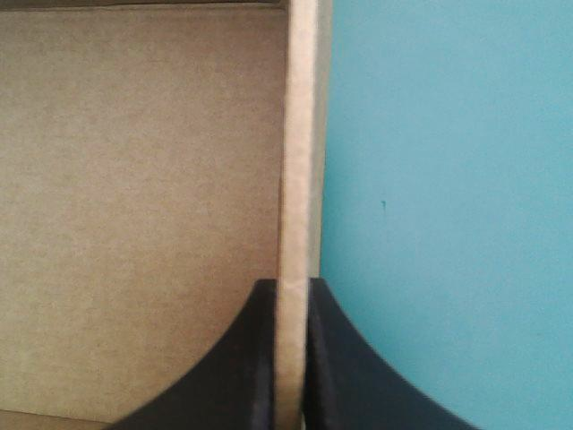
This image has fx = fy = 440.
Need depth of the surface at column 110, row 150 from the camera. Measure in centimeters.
Approximately 18.5 cm.
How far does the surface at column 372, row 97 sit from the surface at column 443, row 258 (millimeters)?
Approximately 105 mm.
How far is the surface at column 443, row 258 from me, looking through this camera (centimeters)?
Approximately 25.2 cm.
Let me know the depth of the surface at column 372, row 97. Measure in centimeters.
Approximately 27.4 cm.
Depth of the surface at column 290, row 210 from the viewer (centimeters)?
Approximately 8.7 cm.
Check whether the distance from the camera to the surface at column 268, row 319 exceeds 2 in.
Yes.
